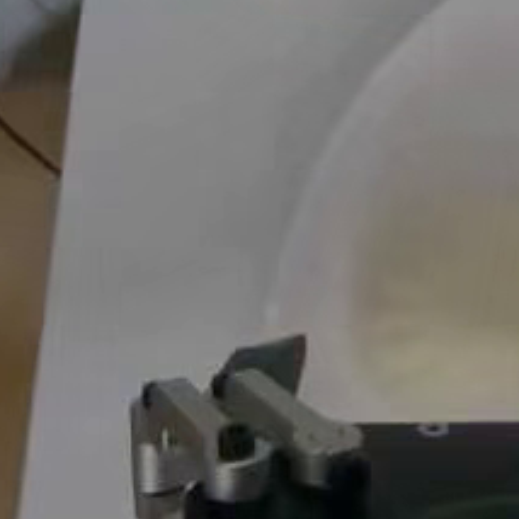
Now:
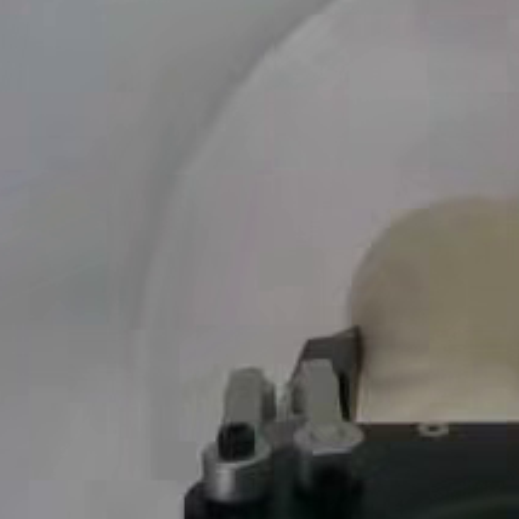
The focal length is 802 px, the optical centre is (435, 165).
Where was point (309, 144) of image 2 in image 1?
[462, 113]
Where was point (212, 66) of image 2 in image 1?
[358, 22]
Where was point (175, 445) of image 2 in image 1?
hidden
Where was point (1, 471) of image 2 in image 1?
[112, 435]
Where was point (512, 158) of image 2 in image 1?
out of view
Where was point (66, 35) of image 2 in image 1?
out of view
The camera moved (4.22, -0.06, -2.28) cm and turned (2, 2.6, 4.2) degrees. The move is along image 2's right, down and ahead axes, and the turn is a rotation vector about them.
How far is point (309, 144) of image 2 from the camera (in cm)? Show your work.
In image 1: (462, 113)
Lens distortion: small
With the camera's turn undone = (462, 113) rotated by (-2, -2.6, -4.2) degrees = (423, 141)
Shift in x = 423 - 309 = 114 px
Pixels from centre = 423 - 435 = -12 px
Depth = (focal length × move right - pixels from centre × move ahead) / shift = (802 × 4.22 - (-12) × (-2.28)) / 114 = (3384.44 - 27.36) / 114 = 3357.08 / 114 = 29.4 cm
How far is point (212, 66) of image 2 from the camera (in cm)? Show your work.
In image 1: (358, 22)
Lens distortion: small
With the camera's turn undone = (358, 22) rotated by (-2, -2.6, -4.2) degrees = (312, 57)
Shift in x = 312 - 212 = 100 px
Pixels from centre = 312 - 435 = -123 px
Depth = (focal length × move right - pixels from centre × move ahead) / shift = (802 × 4.22 - (-123) × (-2.28)) / 100 = (3384.44 - 280.44) / 100 = 3104 / 100 = 31.0 cm
